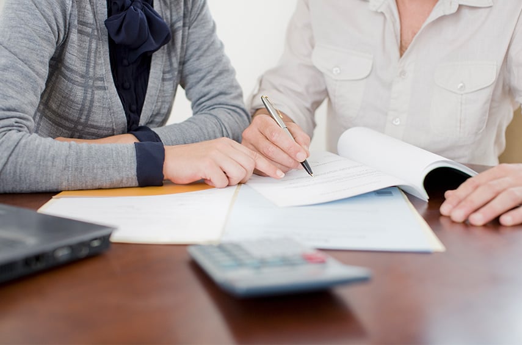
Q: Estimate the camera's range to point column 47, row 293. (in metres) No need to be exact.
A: 0.67 metres
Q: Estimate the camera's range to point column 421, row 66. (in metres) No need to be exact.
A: 1.32 metres
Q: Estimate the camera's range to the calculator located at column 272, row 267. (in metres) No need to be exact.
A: 0.65 metres
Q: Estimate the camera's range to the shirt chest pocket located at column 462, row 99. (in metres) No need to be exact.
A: 1.32 metres
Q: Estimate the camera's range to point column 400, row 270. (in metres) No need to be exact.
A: 0.71 metres
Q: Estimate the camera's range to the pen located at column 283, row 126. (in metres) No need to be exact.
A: 1.04 metres
